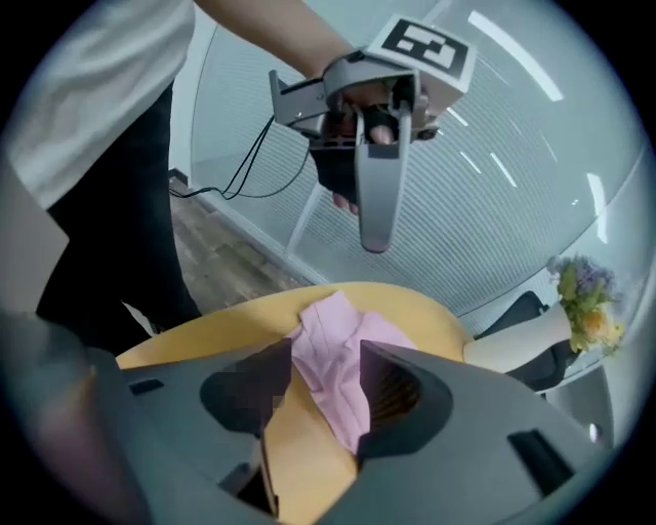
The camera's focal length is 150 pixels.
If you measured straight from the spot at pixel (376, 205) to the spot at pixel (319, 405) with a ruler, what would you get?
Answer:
Roughly 0.164 metres.
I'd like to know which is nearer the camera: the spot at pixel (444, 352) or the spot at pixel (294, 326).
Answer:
The spot at pixel (294, 326).
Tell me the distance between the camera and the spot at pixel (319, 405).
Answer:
Roughly 0.105 metres.
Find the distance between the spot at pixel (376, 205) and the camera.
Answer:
Roughly 0.095 metres.
